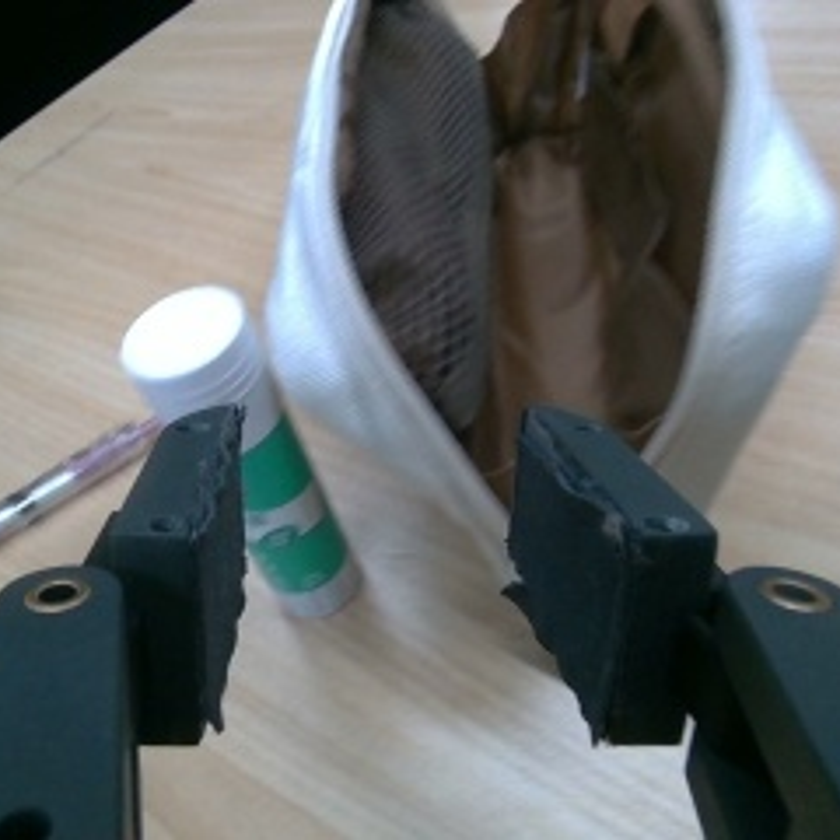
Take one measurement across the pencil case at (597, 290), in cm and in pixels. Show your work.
Real size ≈ 10.0 cm
Edge pixels: (271, 290), (824, 290)
Size in the image = 824 - 271 = 553 px
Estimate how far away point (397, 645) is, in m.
0.196
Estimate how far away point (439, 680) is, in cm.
18.7
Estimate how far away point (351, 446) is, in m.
0.244
